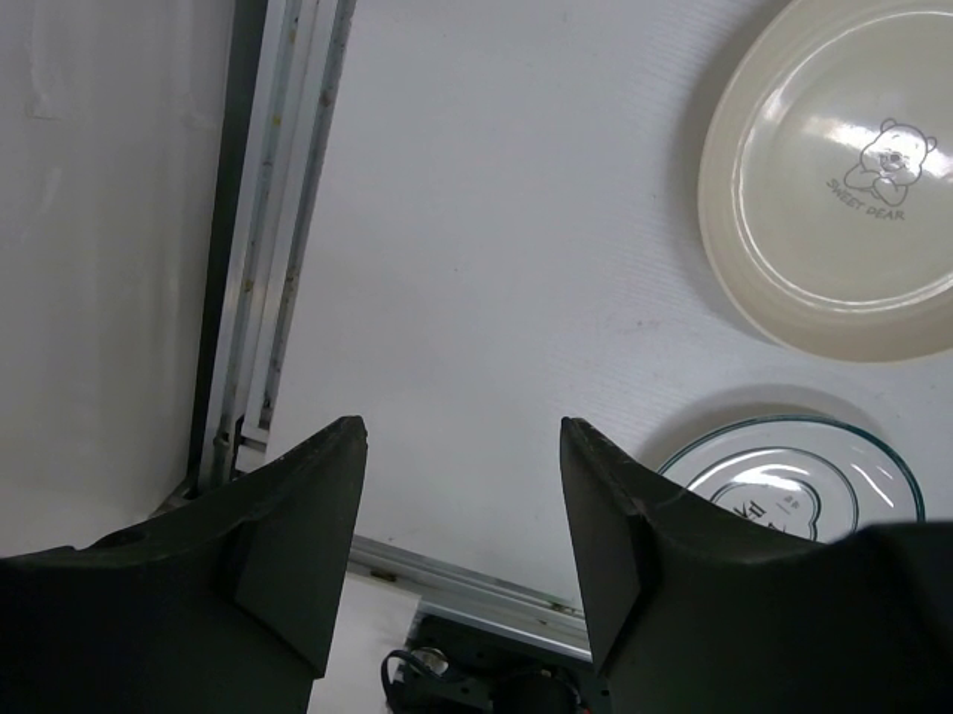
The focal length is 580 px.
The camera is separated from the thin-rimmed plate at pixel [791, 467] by 36 cm.
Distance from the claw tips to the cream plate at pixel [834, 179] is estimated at 25 cm.
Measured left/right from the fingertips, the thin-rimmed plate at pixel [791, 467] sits 20 cm to the right.
